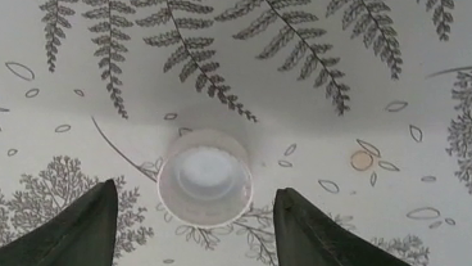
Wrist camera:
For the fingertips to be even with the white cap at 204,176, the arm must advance 2 cm.
